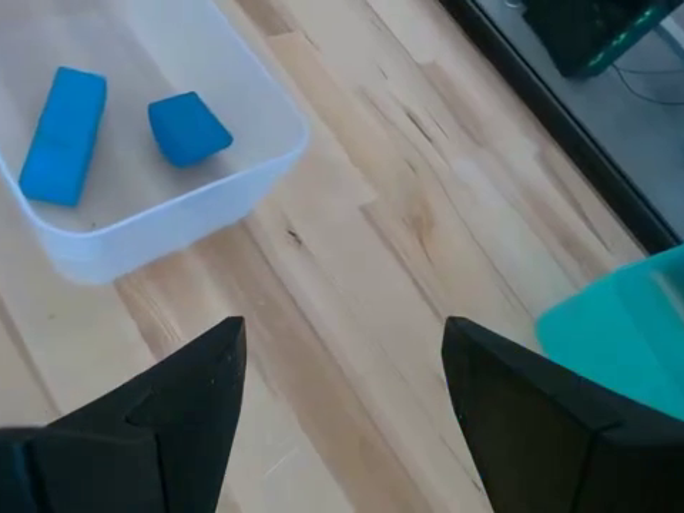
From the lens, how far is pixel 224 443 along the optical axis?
8.7cm

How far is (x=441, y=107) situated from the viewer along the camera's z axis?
396 mm

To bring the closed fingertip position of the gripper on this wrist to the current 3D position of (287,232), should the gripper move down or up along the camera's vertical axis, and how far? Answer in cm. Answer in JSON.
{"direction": "up", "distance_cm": 3.3}

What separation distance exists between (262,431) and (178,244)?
0.102 metres

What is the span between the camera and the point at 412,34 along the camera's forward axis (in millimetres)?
429

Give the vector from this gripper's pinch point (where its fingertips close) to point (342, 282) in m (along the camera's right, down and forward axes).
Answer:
(-0.001, -0.004, 0.163)

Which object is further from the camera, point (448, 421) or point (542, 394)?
point (448, 421)

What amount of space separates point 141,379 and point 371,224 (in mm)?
240

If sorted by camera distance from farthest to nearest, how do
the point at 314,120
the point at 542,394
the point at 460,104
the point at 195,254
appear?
the point at 460,104 → the point at 314,120 → the point at 195,254 → the point at 542,394

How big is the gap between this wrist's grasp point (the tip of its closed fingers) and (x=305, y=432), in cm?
13.3

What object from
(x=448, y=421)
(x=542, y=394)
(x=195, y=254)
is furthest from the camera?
(x=448, y=421)

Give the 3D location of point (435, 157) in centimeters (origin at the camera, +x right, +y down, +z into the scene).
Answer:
(7.1, -7.6, 36.2)

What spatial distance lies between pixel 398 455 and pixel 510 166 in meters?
0.264

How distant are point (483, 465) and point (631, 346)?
0.225 m

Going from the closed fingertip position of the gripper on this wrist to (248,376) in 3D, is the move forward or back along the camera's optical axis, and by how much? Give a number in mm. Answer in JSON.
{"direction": "forward", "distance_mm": 114}

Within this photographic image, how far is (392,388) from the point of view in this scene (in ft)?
0.840

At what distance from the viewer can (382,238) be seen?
30.2cm

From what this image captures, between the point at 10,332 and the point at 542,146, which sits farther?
the point at 542,146

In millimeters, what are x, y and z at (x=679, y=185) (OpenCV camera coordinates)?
(1742, -366, 2542)

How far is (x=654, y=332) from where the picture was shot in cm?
38.3

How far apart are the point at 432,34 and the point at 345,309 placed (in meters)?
0.309

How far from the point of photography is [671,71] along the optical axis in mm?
3101

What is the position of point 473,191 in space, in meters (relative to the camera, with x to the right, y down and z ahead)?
(0.100, -0.050, 0.364)

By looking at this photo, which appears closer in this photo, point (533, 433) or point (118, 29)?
point (533, 433)

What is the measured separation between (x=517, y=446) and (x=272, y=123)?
0.267m

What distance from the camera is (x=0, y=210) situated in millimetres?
203

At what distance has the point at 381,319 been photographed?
273 millimetres
